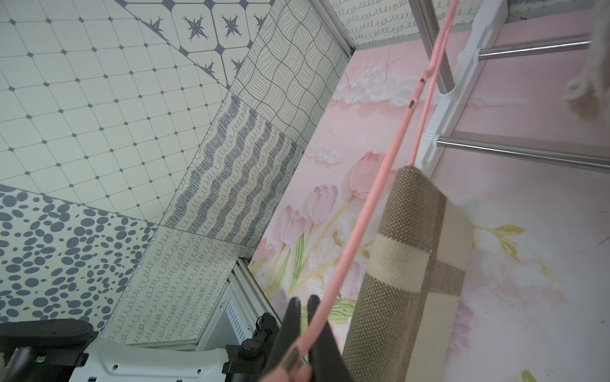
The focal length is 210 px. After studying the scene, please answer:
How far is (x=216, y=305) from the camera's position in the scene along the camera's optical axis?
685 mm

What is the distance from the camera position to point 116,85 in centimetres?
40.9

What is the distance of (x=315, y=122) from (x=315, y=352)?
2.318ft

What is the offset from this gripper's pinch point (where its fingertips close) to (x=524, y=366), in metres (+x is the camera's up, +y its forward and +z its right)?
(-0.142, 0.150, 0.255)

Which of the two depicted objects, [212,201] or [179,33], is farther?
[212,201]

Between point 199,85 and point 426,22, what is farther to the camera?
point 199,85

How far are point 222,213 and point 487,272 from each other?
0.581 metres

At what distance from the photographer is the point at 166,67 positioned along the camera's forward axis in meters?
0.446

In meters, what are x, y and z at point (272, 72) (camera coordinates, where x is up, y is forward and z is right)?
(0.292, 0.585, -0.080)

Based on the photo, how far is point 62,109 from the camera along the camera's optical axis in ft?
1.236

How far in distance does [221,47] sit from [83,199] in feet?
1.367

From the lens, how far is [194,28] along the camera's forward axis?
457 mm

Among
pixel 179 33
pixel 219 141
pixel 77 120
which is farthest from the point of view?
pixel 219 141

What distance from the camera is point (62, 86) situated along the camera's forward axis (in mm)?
370

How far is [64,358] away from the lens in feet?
0.877

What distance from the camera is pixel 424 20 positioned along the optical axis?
27.1cm

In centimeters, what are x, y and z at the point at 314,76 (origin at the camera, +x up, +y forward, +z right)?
(32.3, 67.2, 4.0)

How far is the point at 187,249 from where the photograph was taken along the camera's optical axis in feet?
1.914

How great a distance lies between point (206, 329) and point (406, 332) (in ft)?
2.302

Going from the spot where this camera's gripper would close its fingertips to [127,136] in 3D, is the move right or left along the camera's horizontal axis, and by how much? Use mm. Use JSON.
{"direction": "left", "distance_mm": 361}

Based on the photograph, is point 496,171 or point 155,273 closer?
point 496,171

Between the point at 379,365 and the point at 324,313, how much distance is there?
0.122 m

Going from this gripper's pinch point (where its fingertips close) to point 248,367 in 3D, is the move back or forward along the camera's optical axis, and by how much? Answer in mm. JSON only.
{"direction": "back", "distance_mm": 36}

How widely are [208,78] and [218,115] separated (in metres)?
0.078

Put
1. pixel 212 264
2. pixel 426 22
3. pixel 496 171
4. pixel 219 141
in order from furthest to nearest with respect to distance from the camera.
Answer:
pixel 212 264 > pixel 219 141 > pixel 496 171 > pixel 426 22

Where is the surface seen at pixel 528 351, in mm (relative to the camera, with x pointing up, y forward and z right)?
(-178, 247, 263)

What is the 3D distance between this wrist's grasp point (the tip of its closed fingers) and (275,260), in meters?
0.507
